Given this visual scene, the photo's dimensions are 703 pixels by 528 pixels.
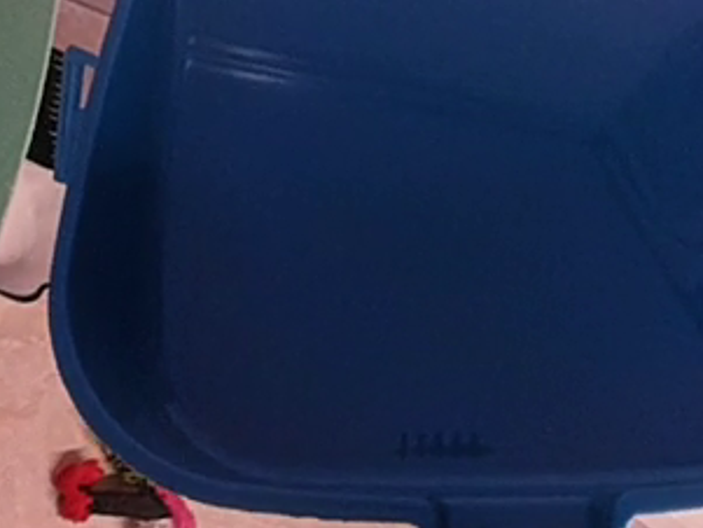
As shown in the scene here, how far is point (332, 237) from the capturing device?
0.121 metres

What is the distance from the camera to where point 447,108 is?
12.7cm

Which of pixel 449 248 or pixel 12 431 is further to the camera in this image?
pixel 12 431

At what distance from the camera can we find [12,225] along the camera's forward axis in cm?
51.0

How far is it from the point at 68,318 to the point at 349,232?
44 mm

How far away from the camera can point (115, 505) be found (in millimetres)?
511

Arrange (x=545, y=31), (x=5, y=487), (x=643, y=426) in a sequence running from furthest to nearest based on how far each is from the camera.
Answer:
1. (x=5, y=487)
2. (x=545, y=31)
3. (x=643, y=426)

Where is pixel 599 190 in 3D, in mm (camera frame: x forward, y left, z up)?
(120, -37, 11)

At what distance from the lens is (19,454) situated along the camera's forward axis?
1.556 ft

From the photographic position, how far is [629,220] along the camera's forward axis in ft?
0.388

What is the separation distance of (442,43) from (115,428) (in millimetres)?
79

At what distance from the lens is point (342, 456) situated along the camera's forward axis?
10.9 cm

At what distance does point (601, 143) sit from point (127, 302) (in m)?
0.074

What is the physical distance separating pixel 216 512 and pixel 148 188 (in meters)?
0.527

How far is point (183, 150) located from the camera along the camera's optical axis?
0.419ft

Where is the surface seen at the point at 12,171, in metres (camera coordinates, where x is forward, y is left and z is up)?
(0.211, 0.092, 0.023)

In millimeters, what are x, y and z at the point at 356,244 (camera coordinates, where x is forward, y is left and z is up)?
(121, -1, 3)

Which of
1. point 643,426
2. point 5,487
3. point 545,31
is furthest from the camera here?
point 5,487

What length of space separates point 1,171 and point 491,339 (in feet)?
0.515

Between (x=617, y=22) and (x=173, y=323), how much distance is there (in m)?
0.086

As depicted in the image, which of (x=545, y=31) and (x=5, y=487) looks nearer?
(x=545, y=31)

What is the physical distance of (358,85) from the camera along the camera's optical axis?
0.425 feet

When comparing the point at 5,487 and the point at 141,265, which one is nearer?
the point at 141,265
